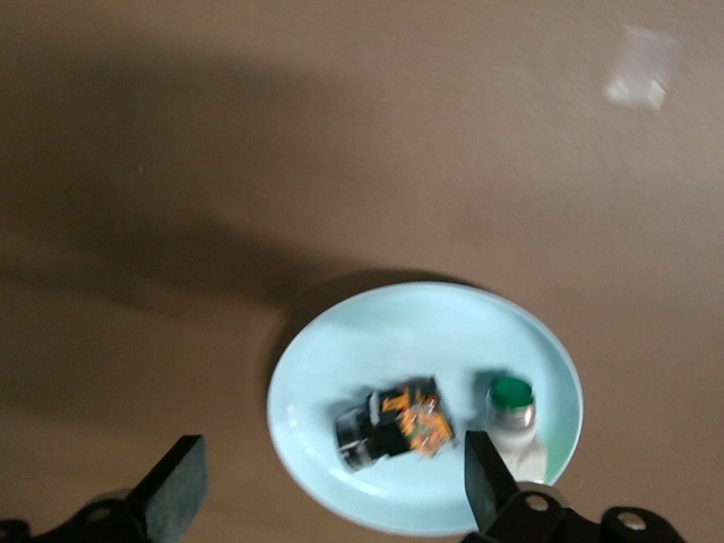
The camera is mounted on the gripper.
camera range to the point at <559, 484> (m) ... 0.294
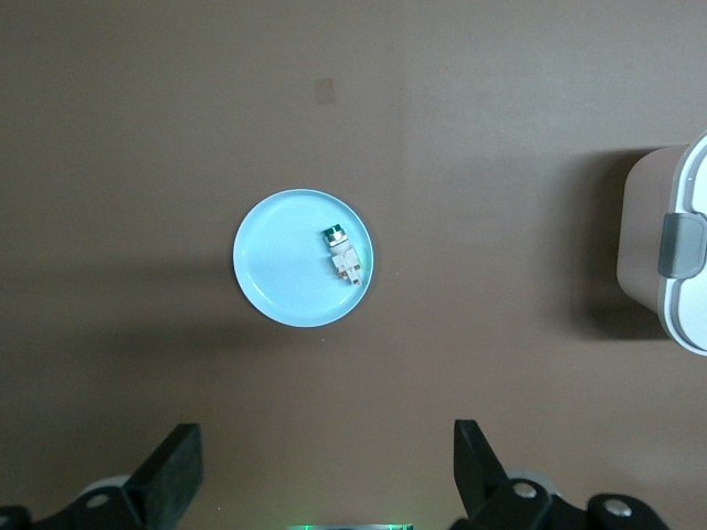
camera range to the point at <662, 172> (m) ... 0.450
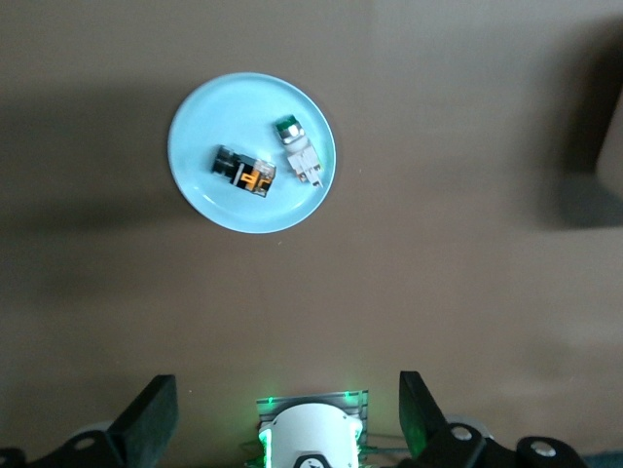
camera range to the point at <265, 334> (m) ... 0.575
